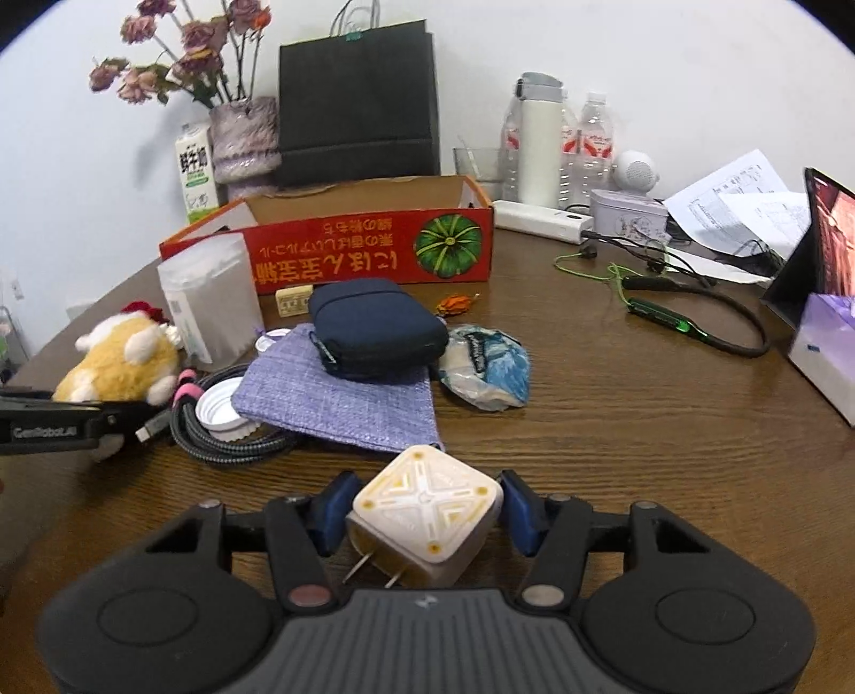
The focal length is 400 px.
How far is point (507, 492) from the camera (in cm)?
11.9
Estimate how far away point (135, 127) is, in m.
0.59
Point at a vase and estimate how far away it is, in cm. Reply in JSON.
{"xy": [245, 133], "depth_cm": 51.7}
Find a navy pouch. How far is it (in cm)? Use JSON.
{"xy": [372, 331], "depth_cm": 20.5}
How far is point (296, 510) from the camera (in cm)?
9.2
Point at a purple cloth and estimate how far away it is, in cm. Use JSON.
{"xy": [286, 388], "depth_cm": 18.1}
